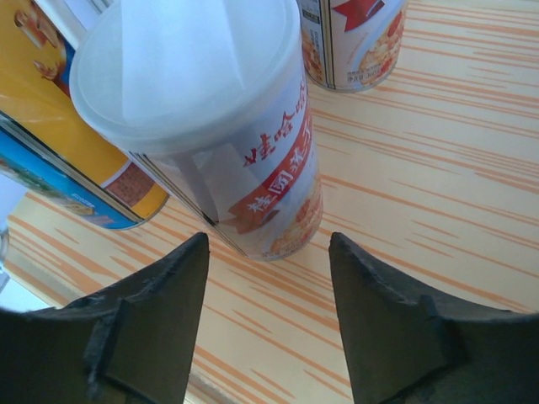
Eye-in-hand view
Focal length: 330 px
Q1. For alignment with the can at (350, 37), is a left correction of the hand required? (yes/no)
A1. No

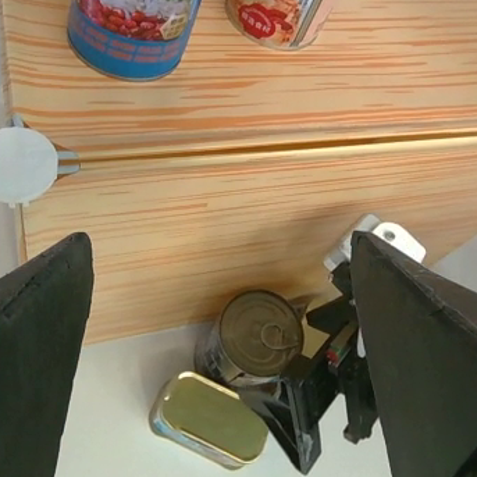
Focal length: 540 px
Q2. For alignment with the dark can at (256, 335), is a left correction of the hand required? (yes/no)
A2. No

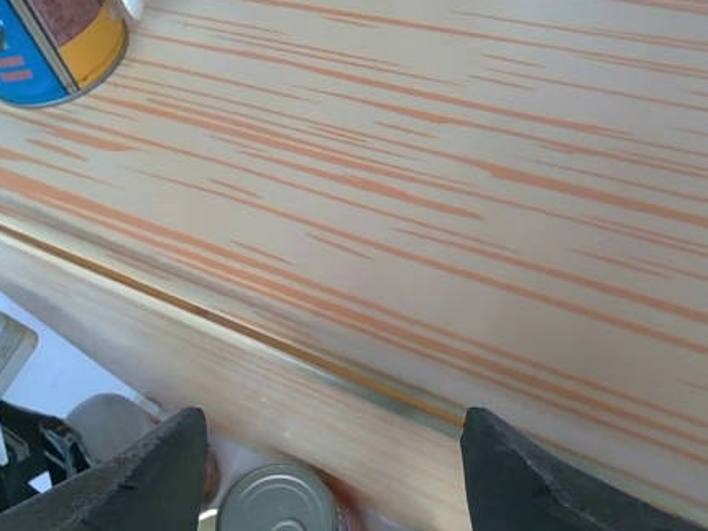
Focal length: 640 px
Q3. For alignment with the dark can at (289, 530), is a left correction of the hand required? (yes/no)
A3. Yes

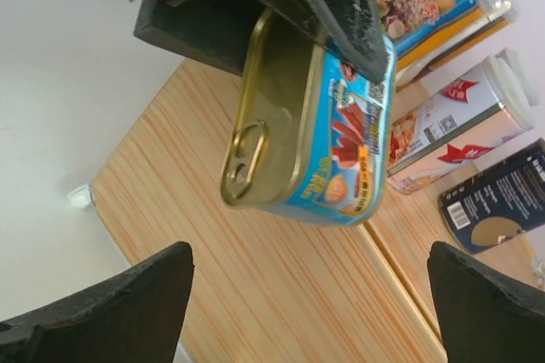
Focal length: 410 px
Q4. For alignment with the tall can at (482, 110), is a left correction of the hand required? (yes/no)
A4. No

